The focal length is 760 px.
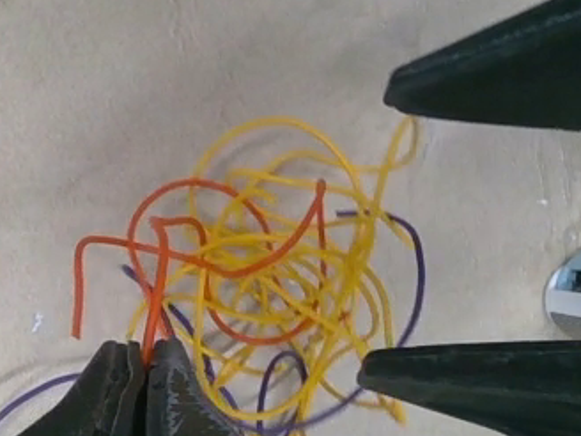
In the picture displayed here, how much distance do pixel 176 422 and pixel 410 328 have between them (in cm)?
19.2

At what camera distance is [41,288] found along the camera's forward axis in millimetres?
226

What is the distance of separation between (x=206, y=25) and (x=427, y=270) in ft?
0.382

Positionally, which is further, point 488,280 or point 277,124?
point 488,280

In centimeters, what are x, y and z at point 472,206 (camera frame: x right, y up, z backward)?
(6.5, 0.4, -28.9)

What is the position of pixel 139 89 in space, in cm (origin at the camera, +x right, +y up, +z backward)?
(-4.8, 4.0, -23.7)

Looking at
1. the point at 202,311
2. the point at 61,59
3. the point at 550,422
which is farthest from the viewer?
the point at 202,311

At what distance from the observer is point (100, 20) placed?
0.759 ft

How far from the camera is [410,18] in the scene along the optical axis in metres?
0.276

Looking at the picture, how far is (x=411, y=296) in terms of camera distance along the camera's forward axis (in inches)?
11.00

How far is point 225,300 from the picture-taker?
250 mm

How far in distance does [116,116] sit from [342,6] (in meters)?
0.088

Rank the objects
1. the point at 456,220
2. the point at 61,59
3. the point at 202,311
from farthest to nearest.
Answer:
the point at 456,220 → the point at 202,311 → the point at 61,59

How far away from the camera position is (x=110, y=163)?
0.768ft

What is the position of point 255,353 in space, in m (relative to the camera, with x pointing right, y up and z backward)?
(-0.012, -0.045, -0.256)

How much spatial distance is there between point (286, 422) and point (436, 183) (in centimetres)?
10.0

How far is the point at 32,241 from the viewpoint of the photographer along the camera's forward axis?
0.225 meters

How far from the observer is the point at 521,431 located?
14.7 cm

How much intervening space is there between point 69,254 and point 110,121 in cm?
4.3

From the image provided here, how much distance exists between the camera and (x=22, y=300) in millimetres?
224

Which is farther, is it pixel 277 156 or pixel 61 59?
pixel 277 156

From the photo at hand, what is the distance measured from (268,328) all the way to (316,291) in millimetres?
21
